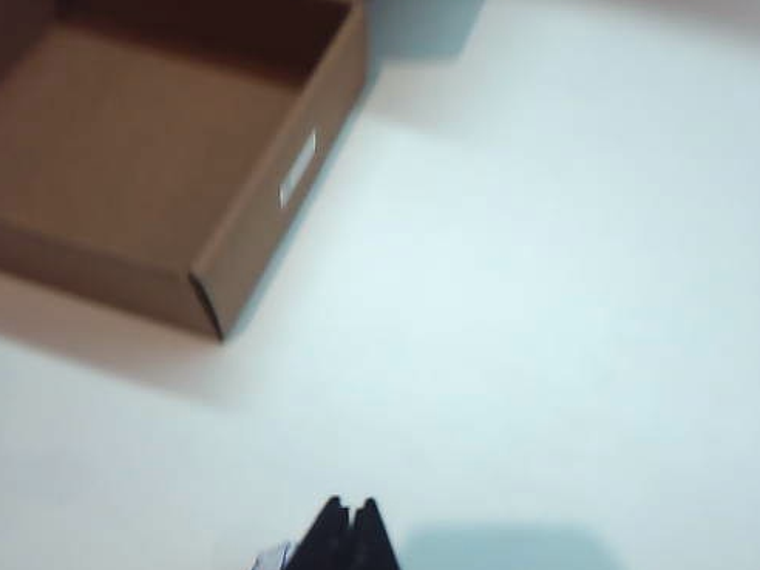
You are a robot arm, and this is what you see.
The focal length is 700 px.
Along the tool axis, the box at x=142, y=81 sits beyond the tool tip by 34 cm.
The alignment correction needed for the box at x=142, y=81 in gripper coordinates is 16 cm left and 5 cm down.
